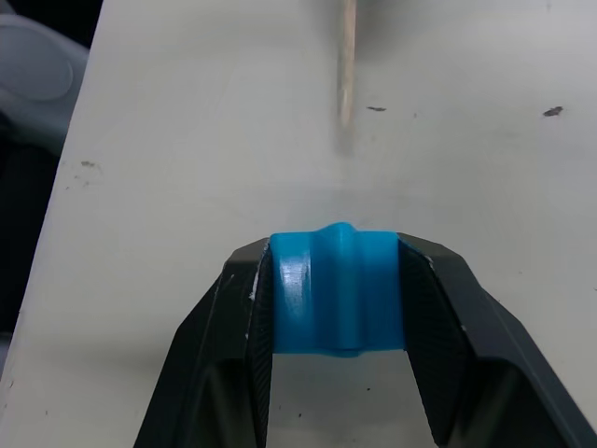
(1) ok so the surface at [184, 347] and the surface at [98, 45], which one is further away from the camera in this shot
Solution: The surface at [98, 45].
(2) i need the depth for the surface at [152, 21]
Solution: Roughly 131 mm.
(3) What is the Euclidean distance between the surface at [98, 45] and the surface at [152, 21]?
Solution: Roughly 21 mm.
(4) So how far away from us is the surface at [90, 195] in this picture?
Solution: Roughly 112 mm.
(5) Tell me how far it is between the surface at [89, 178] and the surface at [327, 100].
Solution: Roughly 80 mm.
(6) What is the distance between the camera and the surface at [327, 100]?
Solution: Roughly 121 mm.
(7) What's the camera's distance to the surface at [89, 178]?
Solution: Roughly 114 mm.
